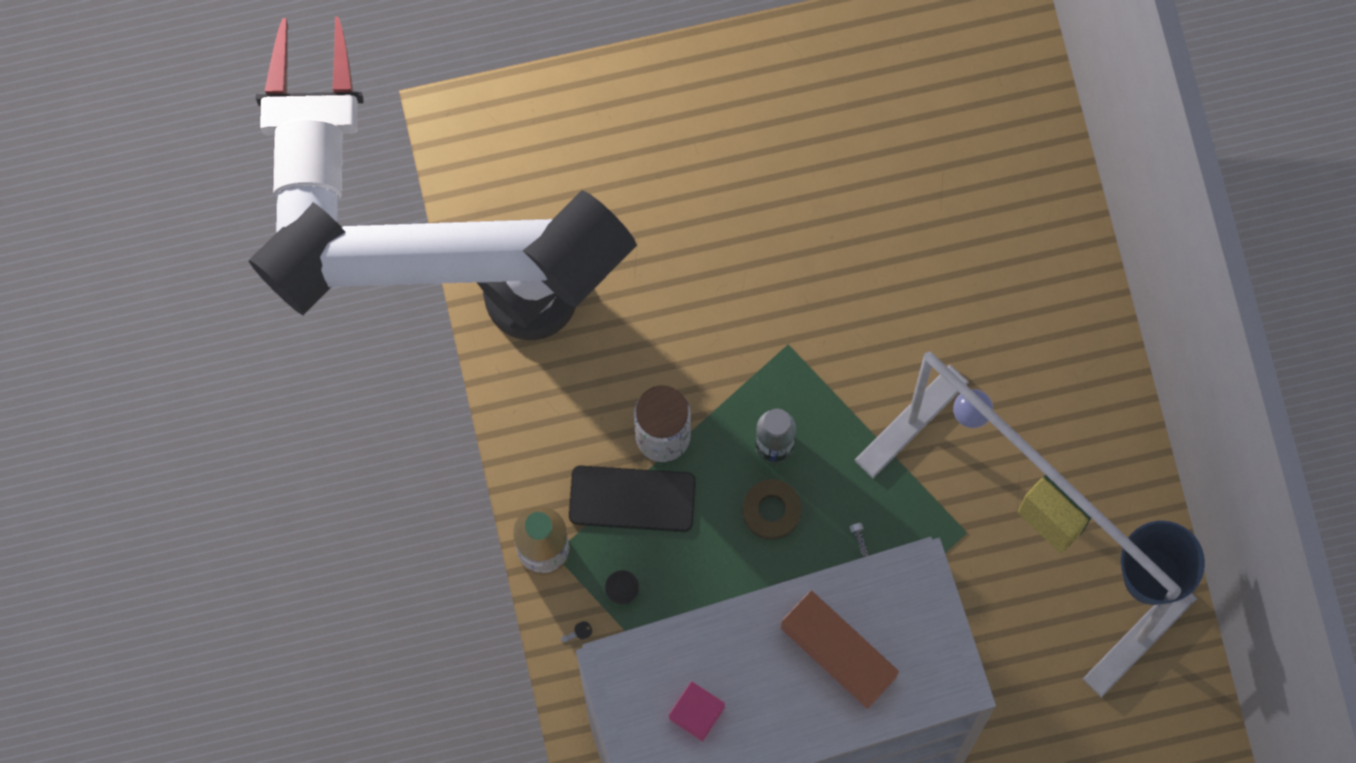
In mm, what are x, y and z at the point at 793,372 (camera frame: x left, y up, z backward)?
(-135, 11, -4410)

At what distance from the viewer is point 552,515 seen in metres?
4.250

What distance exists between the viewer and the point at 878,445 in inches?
172.34

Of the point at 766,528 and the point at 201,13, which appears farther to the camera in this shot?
the point at 201,13

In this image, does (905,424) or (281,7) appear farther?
(281,7)

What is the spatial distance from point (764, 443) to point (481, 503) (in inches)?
43.00

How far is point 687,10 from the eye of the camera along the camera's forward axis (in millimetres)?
5481

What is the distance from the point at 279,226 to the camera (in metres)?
4.028

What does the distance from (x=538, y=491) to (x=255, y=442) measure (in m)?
1.054

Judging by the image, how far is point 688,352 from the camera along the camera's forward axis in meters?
4.417

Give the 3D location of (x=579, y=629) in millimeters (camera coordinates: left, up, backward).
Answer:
(113, -286, -4341)

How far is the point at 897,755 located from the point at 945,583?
12.47 inches

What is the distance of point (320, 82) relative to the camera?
5.458m

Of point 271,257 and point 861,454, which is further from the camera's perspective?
point 861,454

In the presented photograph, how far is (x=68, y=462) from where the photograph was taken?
5334mm

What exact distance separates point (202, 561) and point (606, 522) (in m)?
1.111

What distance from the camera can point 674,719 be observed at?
146.03 inches
